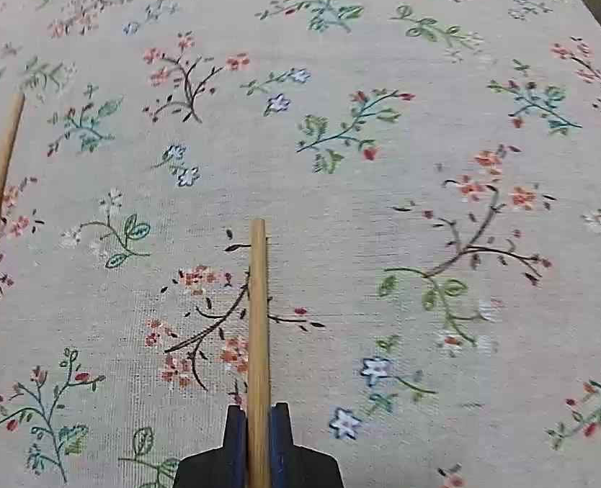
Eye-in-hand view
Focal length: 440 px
**Question:** From this vantage point, how far off is the flowered table at x=405, y=57?
**Answer:** 18.1 centimetres

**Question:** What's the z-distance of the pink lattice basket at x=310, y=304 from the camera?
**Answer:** I can't answer that: there isn't a pink lattice basket in the photo.

